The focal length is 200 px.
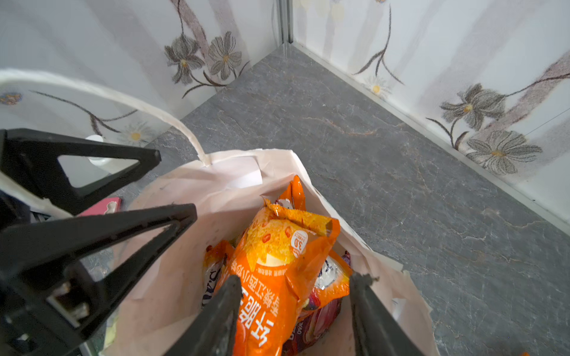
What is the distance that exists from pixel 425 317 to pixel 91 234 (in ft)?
0.616

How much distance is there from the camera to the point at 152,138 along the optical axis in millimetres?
526

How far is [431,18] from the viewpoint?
34.2 cm

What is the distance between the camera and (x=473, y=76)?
0.352 metres

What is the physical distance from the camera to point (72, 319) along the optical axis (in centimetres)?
10.6

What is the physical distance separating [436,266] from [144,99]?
0.670 metres

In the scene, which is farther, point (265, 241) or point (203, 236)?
point (203, 236)

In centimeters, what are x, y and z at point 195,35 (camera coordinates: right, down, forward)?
(-19.8, -29.7, 44.9)

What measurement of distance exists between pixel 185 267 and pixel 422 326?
220 mm

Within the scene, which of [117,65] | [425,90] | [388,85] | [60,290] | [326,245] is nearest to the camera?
[60,290]

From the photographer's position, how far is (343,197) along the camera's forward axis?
0.412m

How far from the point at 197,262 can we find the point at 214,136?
11.92 inches

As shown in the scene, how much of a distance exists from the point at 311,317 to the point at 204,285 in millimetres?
141

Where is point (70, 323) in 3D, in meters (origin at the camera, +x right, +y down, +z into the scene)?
(-0.103, 0.065, 0.105)

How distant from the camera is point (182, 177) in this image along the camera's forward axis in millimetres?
167

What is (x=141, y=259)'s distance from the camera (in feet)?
0.429

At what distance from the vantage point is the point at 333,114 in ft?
1.588

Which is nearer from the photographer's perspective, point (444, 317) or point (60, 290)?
point (60, 290)

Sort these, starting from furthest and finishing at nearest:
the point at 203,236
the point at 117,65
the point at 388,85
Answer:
the point at 388,85 → the point at 117,65 → the point at 203,236

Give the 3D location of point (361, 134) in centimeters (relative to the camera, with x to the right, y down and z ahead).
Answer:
(17.8, -9.6, 46.1)

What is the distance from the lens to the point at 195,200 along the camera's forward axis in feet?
0.641

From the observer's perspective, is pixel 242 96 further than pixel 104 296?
Yes

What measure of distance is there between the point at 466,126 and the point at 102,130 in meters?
0.775
